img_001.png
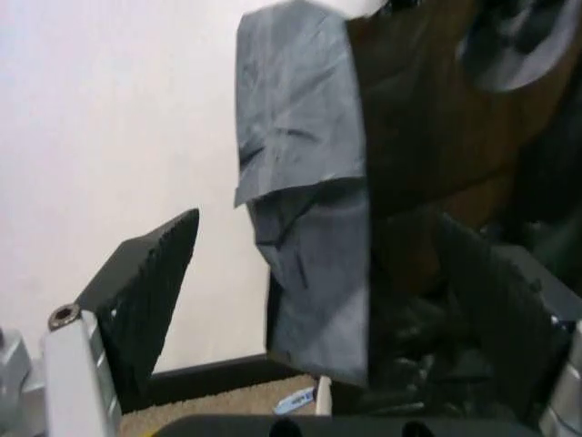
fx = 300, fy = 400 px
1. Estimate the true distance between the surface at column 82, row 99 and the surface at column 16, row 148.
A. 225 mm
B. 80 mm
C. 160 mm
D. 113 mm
B.
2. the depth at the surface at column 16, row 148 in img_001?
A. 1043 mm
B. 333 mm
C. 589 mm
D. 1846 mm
B.
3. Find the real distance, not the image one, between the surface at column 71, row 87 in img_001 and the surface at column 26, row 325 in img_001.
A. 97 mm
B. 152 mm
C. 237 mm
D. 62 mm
C.
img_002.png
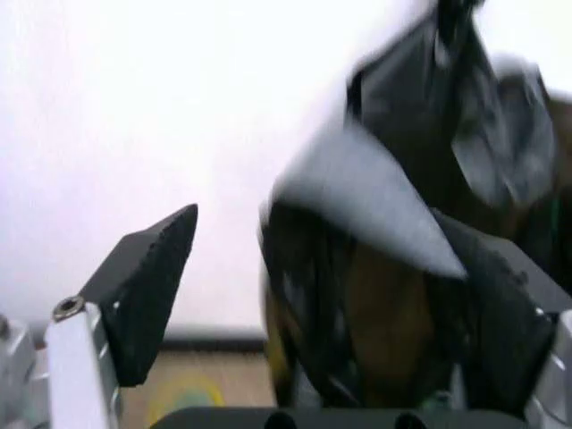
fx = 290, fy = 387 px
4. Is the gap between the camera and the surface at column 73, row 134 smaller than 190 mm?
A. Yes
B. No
B.
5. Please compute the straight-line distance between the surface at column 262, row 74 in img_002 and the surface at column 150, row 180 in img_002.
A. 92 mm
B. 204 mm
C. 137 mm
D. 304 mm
B.
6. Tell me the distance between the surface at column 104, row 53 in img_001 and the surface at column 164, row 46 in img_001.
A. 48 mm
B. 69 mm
B.
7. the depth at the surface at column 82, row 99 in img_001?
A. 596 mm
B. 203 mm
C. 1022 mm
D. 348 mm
D.
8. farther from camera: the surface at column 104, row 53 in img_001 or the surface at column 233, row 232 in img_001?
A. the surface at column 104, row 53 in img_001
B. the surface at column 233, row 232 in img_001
B.
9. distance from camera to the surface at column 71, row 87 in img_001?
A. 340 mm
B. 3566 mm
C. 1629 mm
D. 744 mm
A.
